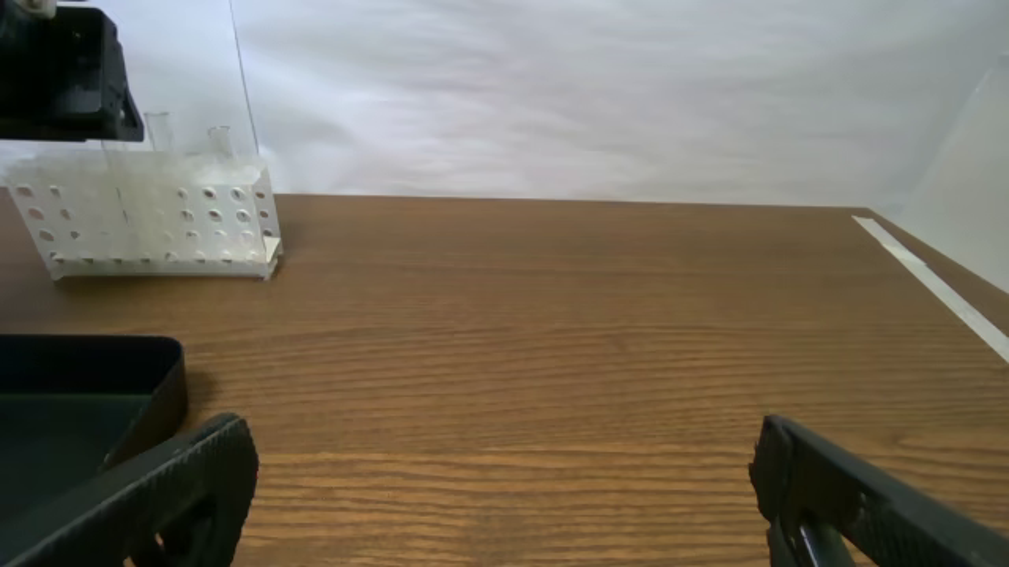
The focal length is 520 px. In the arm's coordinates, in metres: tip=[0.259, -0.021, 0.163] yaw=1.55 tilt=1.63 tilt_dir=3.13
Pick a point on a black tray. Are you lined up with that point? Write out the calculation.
Black tray: pixel (92, 388)
Where the gripper would land if it went straight down: below the picture
Error right in the picture ≈ -0.259 m
Error up in the picture ≈ 0.154 m
Picture right, in the arm's axes = (cos(yaw), sin(yaw)) = (cos(1.55), sin(1.55)) = (0.021, 1.000)
Picture up, in the arm's axes = (-sin(yaw), cos(yaw)) = (-1.000, 0.021)
Move = error right × picture right + error up × picture up = -0.259 × (0.021, 1.000) + 0.154 × (-1.000, 0.021) = (-0.159, -0.256) m
Target = tip + move = (0.259, -0.021) + (-0.159, -0.256) = (0.100, -0.277) m
Length of the move = √((-0.159)² + (-0.256)²) = 0.301 m
Lined up (within 0.02 m)? 0.301 ≥ 0.02, so no
